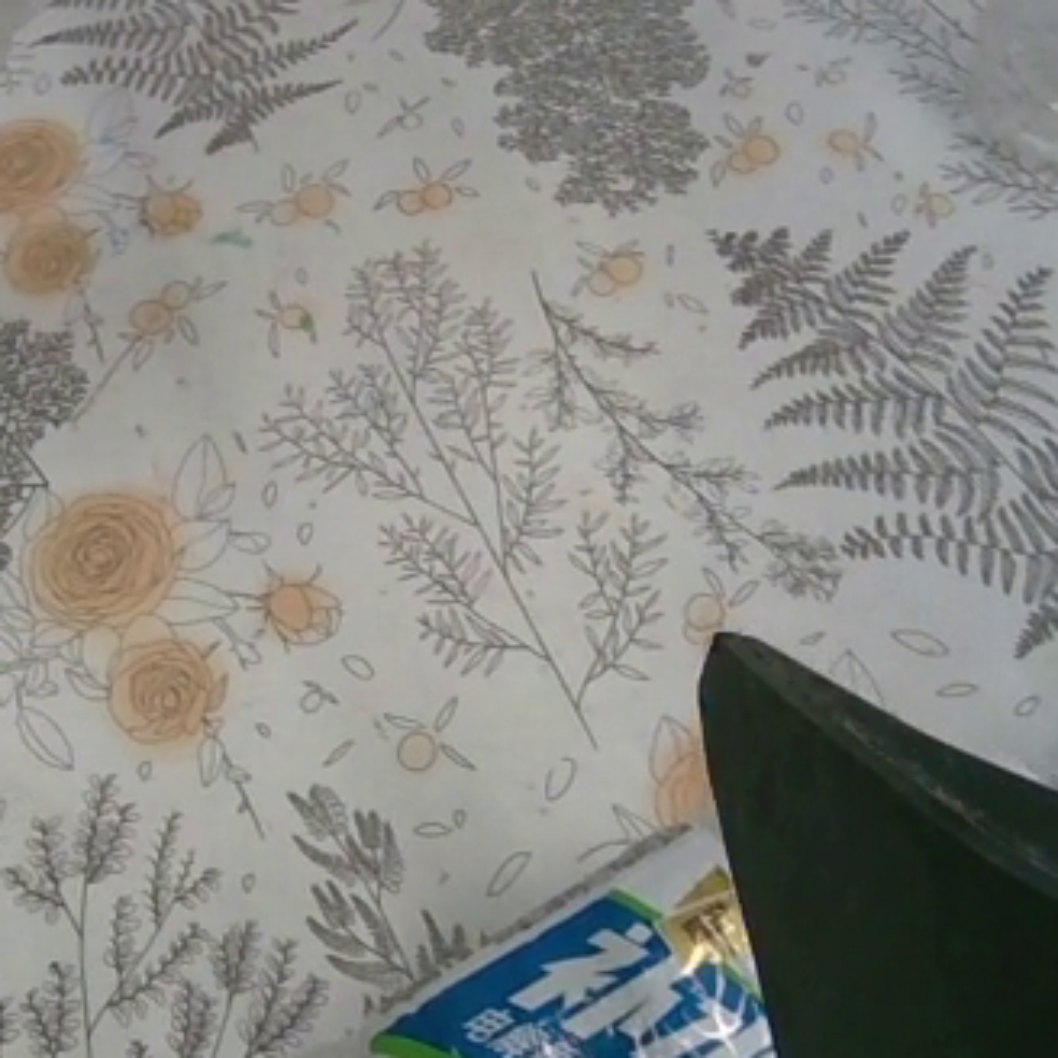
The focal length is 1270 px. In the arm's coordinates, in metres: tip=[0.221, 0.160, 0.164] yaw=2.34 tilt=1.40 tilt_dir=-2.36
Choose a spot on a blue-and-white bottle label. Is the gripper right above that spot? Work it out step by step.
Blue-and-white bottle label: pixel (614, 1043)
Going straight down, the gripper lands at: (418, 933)
Error right in the image ~ 0.035 m
Error up in the image ~ -0.031 m
Image right, in the arm's axes = (cos(yaw), sin(yaw)) = (cos(2.34), sin(2.34)) = (-0.696, 0.718)
Image up, in the arm's axes = (-sin(yaw), cos(yaw)) = (-0.718, -0.696)
Move = error right * image right + error up * image up = 0.035 * (-0.696, 0.718) + (-0.031) * (-0.718, -0.696) = (-0.002, 0.047) m
Goal = tip + move = (0.221, 0.160) + (-0.002, 0.047) = (0.219, 0.207) m
Distance to move = sqrt((-0.002)**2 + 0.047**2) = 0.047 m
Lined up (within 0.02 m)? 0.047 >= 0.02, so no
